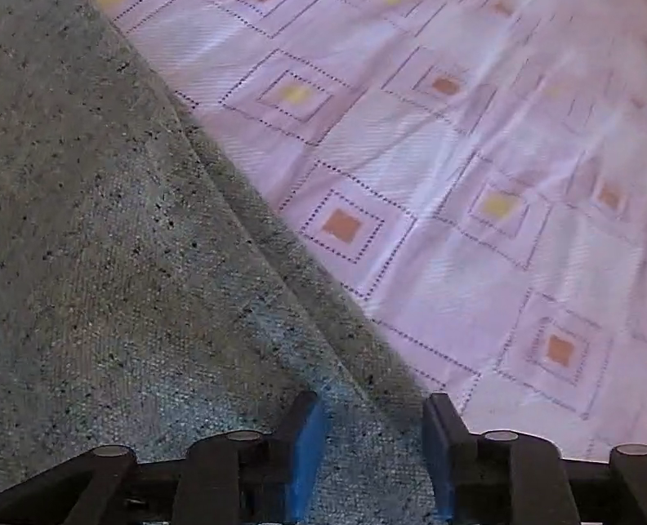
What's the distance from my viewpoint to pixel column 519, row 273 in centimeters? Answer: The depth is 19.8 centimetres.
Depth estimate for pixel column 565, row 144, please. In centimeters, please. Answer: Depth: 23.6 centimetres.
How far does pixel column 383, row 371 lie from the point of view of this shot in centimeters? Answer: Close to 14.4 centimetres.
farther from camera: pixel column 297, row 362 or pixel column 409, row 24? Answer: It's pixel column 409, row 24.
